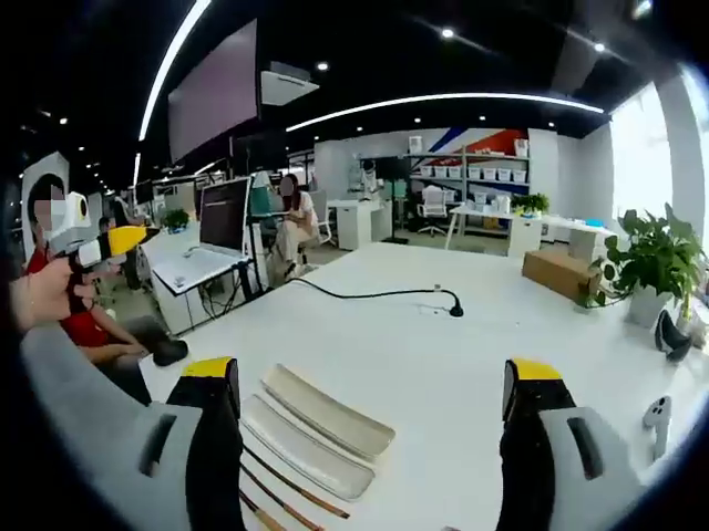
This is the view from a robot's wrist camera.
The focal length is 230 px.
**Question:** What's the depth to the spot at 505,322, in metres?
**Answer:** Its depth is about 0.490 metres.

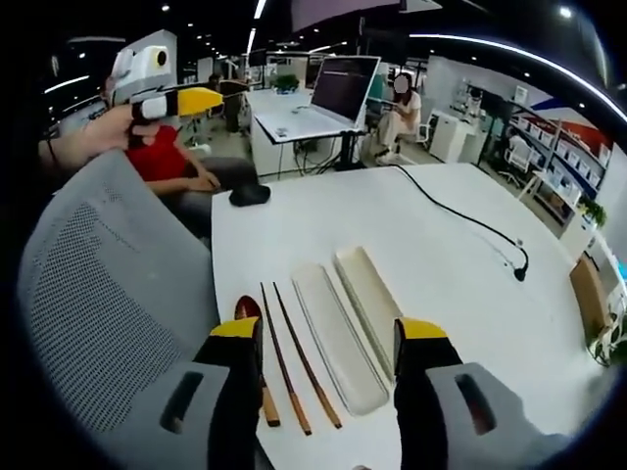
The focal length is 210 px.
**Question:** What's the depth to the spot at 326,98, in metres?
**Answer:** Its depth is about 0.671 metres.

